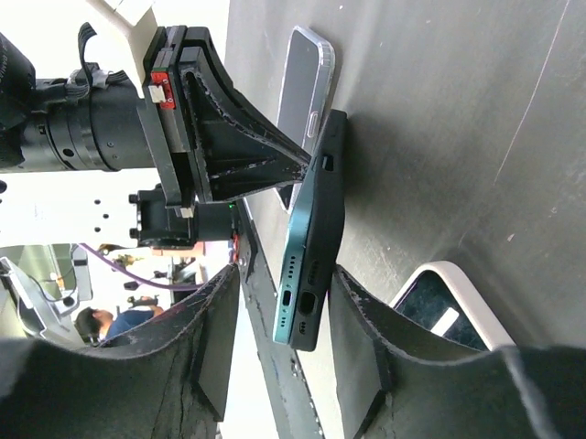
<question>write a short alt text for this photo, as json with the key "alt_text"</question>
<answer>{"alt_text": "black gripper fingers around a slim dark object with a teal side, with phone-like devices on a grey surface"}</answer>
<question>Fingertips: closer than 1.1 inches to the point at (331, 155)? Return a boolean.</question>
<answer>False</answer>
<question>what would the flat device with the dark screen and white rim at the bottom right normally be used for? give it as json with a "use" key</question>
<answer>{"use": "making calls, messaging and running apps"}</answer>
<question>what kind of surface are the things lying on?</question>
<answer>they're on a plain, smooth grey tabletop.</answer>
<question>How far away is the white-rimmed handset at (448, 316) from the hand's fingertips (inches)? No need to be exact. Number only.</question>
<answer>3</answer>
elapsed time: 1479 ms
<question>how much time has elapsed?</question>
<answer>1479 ms</answer>
